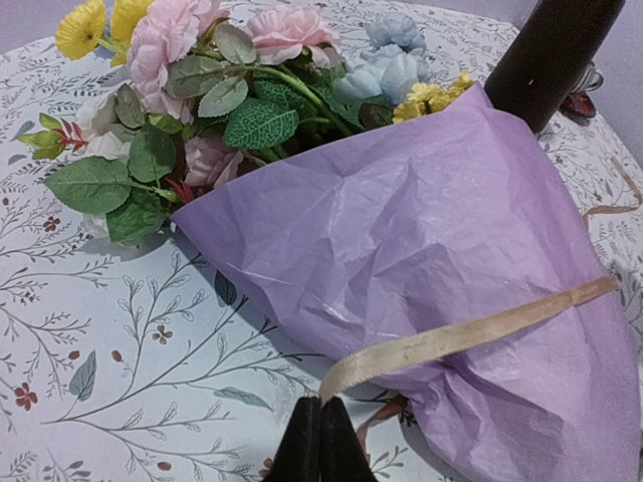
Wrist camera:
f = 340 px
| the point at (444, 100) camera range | 18 centimetres |
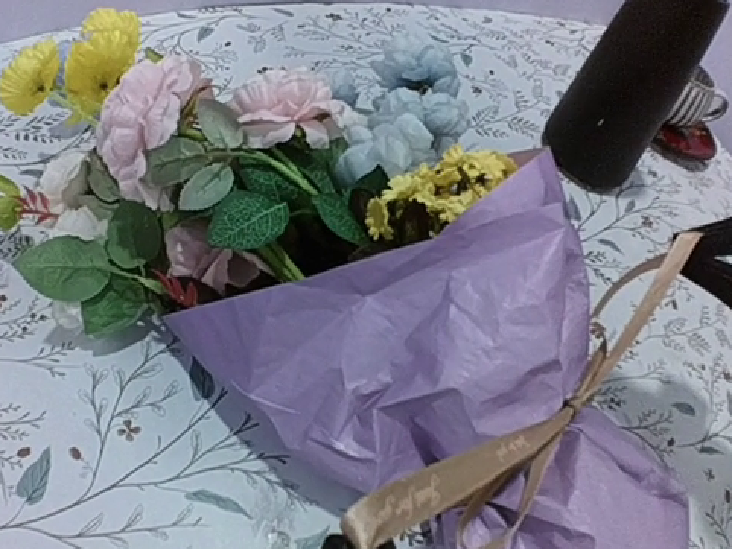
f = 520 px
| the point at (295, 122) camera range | 25 centimetres |
